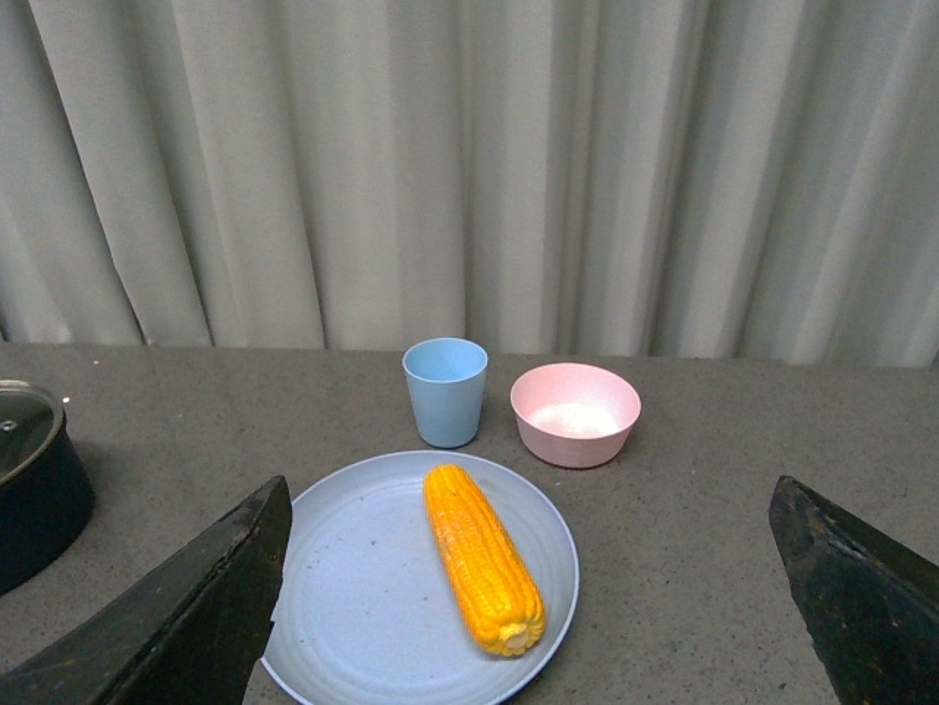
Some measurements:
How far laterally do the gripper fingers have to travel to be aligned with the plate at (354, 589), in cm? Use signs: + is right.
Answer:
-9.0
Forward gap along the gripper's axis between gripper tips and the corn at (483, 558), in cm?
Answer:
18.8
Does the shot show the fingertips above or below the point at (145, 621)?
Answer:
above
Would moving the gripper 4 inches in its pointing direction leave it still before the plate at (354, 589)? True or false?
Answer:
true
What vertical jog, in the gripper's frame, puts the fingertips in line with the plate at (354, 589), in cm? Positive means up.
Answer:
-27.7
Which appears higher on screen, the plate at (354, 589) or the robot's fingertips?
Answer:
the robot's fingertips
